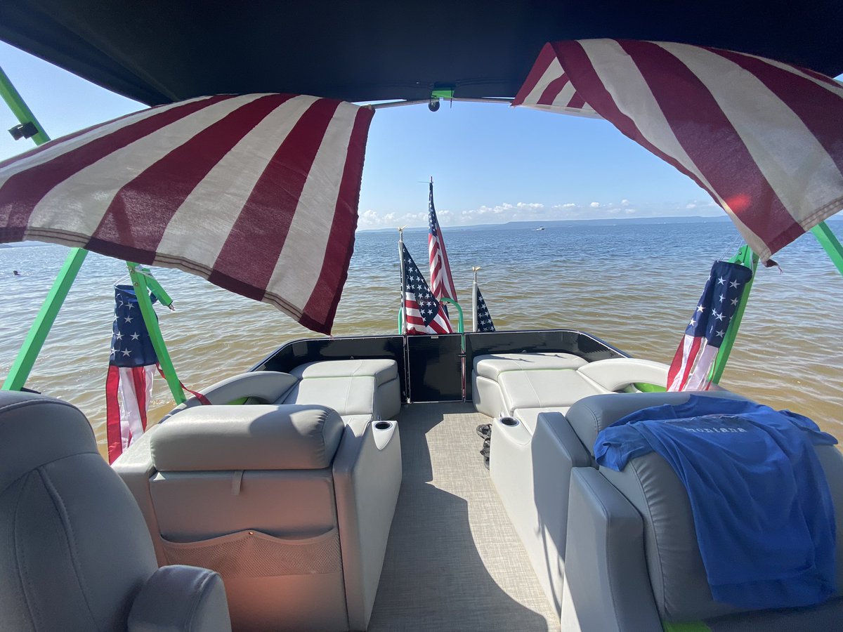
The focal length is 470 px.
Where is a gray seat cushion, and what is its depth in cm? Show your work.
Pixel: (247, 438)
Endpoints: (151, 443), (341, 433)
Apparent size = sqrt((341 - 151)^2 + (443 - 433)^2) = 190 px
Real size: about 55.5 cm
Depth = focal length * real size / apparent size = 470 * 55.5 / 190 = 137.3 cm
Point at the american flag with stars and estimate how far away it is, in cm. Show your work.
Pixel: (127, 373)
Endpoints: (112, 461), (131, 286)
Apparent size = sqrt((131 - 112)^2 + (461 - 286)^2) = 176 px
Real size: about 69.6 cm
Depth = focal length * real size / apparent size = 470 * 69.6 / 176 = 185.9 cm
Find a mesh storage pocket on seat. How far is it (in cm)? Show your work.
Pixel: (258, 553)
Endpoints: (164, 552), (338, 555)
Apparent size = sqrt((338 - 164)^2 + (555 - 552)^2) = 174 px
Real size: about 53.5 cm
Depth = focal length * real size / apparent size = 470 * 53.5 / 174 = 144.5 cm
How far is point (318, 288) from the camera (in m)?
0.985
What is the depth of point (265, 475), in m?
1.370
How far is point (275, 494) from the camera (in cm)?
138.4
